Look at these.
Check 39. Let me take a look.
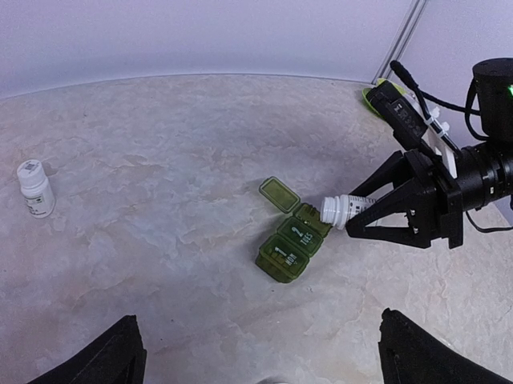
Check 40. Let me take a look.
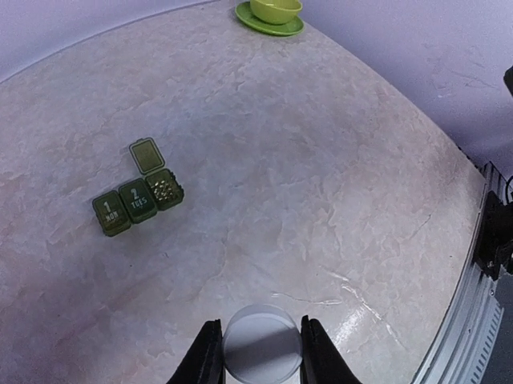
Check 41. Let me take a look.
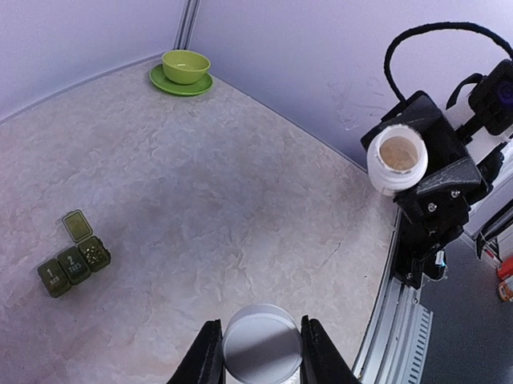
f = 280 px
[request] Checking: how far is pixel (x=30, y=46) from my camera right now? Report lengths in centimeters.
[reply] Its depth is about 36.0 centimetres.
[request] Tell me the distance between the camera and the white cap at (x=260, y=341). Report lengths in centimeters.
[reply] Somewhere near 8.2 centimetres.
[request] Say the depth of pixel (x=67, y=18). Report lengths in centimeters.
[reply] It's roughly 39.2 centimetres from the lens.
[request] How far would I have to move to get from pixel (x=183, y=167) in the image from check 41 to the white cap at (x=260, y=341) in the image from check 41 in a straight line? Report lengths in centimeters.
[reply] It's about 39.7 centimetres.
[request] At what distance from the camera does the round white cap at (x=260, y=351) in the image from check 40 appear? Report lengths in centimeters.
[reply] Roughly 8.2 centimetres from the viewpoint.
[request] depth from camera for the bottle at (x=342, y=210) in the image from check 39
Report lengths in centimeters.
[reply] 25.0 centimetres from the camera.
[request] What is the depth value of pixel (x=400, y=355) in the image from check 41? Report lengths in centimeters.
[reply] Its depth is about 34.2 centimetres.
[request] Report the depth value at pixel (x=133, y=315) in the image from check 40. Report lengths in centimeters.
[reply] 22.4 centimetres.
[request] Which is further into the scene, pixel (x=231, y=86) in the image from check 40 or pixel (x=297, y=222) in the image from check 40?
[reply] Pixel (x=231, y=86) in the image from check 40.
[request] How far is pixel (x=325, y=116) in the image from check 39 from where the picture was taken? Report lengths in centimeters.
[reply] About 48.6 centimetres.
